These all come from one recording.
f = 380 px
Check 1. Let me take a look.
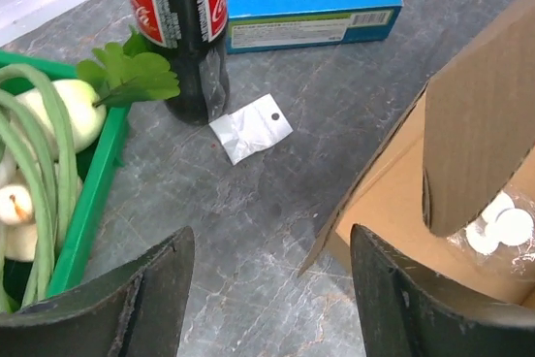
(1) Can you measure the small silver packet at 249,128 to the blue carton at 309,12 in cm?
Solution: 12.5cm
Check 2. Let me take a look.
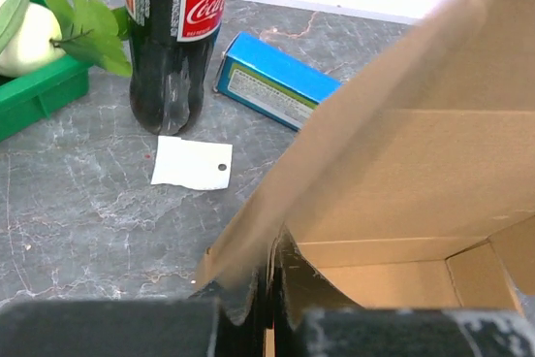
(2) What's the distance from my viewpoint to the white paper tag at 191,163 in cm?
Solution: 34.2cm
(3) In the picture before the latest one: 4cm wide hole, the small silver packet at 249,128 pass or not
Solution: No
